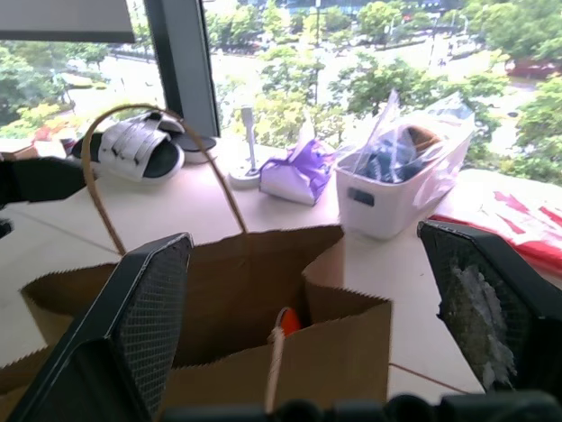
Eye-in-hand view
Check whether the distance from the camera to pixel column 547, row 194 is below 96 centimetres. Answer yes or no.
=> Yes.
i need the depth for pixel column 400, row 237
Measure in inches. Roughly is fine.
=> 18 inches.
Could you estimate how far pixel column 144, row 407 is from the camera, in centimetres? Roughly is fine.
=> 7 centimetres.
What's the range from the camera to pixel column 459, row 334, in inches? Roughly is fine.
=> 3 inches.
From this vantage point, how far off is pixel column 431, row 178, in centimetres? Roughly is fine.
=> 48 centimetres.
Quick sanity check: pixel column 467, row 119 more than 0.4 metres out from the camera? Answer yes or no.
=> Yes.
